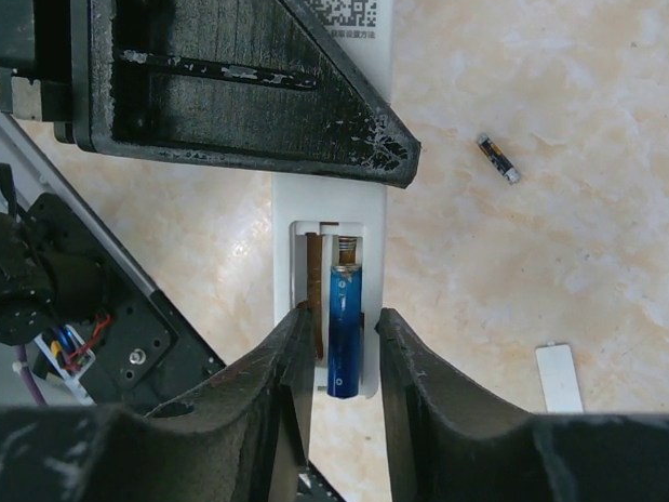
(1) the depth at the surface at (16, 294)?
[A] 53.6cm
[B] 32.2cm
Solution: B
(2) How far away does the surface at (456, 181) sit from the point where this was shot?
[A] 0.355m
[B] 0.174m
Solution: A
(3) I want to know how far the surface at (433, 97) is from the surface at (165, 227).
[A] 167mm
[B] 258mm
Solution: B
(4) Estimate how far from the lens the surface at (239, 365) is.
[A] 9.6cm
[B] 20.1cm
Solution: A
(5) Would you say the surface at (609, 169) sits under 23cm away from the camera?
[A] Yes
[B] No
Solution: B
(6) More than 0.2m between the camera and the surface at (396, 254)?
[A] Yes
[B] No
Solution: A
